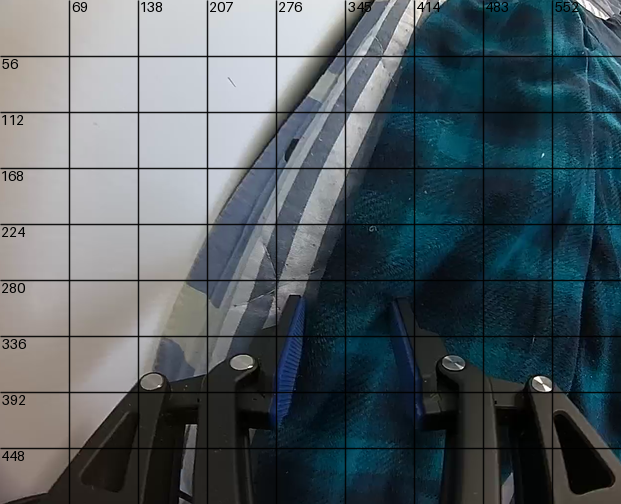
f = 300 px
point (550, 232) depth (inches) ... 4
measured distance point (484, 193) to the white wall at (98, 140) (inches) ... 6
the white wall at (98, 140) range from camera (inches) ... 3
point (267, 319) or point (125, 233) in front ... point (125, 233)
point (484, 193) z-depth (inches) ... 5
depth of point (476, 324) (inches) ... 4
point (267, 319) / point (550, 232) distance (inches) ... 5
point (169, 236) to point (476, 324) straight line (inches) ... 5
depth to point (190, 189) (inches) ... 5
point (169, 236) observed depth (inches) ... 5
